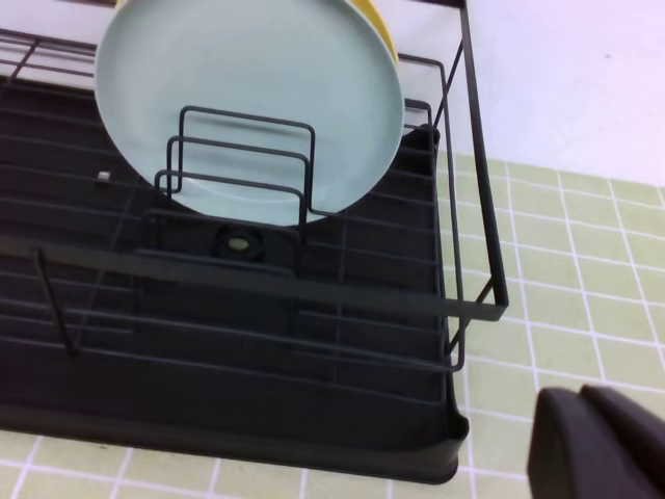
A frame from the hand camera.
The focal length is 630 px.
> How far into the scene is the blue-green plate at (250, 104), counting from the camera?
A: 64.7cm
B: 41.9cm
B
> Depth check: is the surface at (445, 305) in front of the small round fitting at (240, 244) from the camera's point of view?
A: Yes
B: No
A
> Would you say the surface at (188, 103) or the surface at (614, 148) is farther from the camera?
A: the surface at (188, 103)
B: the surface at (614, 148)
B
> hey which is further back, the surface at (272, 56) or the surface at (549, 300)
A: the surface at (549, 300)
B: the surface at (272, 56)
A
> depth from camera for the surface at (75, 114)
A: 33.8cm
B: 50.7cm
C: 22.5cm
B
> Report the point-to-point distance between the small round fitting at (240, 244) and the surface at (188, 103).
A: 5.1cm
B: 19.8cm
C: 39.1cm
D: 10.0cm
D
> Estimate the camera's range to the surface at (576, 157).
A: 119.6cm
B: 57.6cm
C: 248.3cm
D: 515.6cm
B
